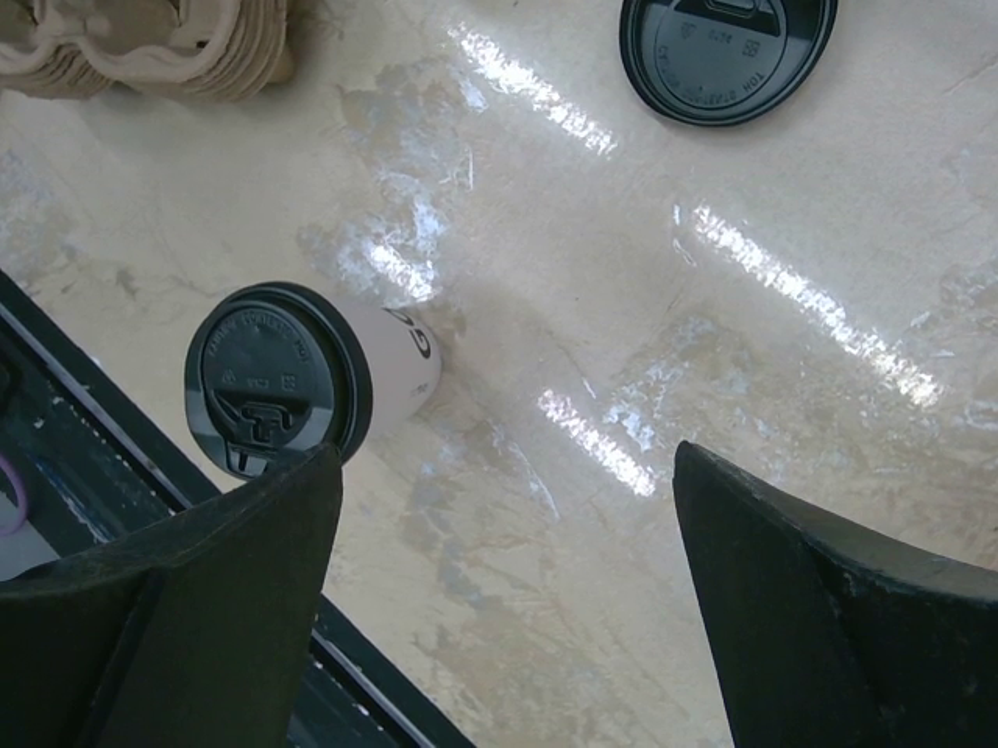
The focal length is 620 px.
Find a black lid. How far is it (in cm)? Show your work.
Position in the image: (711, 63)
Edge pixels: (624, 63), (816, 63)
Span in pixels = 816 - 624 = 192 px
Real span: about 8.5 cm
Distance from the camera = focal length * real span / span in pixels = 620 * 8.5 / 192 = 27.4 cm
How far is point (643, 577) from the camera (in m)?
0.336
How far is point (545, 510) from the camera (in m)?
0.350
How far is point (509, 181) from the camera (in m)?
0.332
